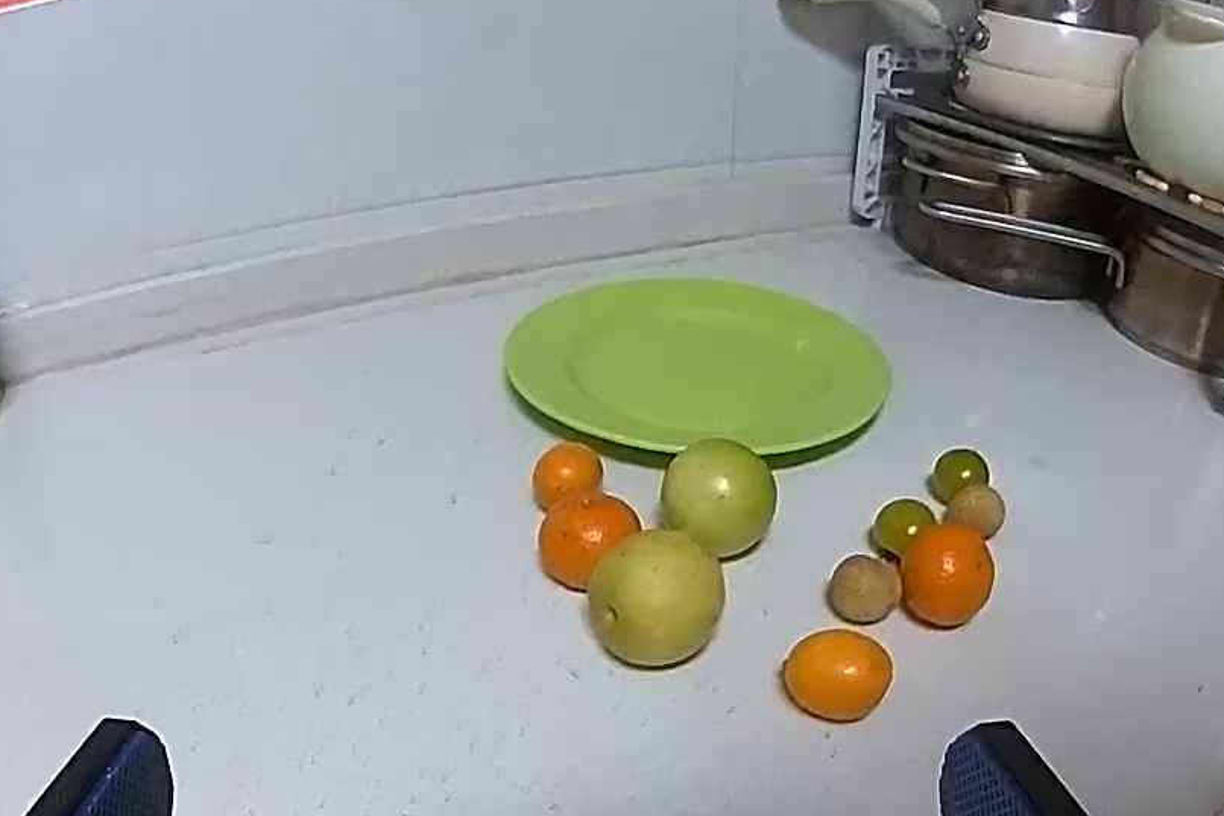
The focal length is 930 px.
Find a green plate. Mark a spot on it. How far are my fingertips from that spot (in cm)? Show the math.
Where the fingertips would meet: at (553, 703), depth ≈ 13.1 cm
Green plate: at (655, 366), depth ≈ 54.9 cm
Forward = object depth - fingertip depth = 54.9 - 13.1 = 41.8 cm
Right of the fingertips ≈ 5.9 cm
Down from the fingertips ≈ -9.0 cm
Straight-line distance = sqrt(forward^2 + right^2 + down^2) = sqrt(41.8^2 + 5.9^2 + (-9.0)^2) = 43.2 cm
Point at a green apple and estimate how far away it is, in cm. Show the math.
Position in the image: (655, 593)
Opposite edges: (655, 529), (655, 666)
Size in pixels = 666 - 529 = 137 px
True size ≈ 5.0 cm
Distance from the camera = focal length * true size / size in pixels = 930 * 5.0 / 137 = 33.9 cm
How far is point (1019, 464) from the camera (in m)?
0.468
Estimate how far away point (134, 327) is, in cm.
58.6
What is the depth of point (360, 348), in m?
0.586
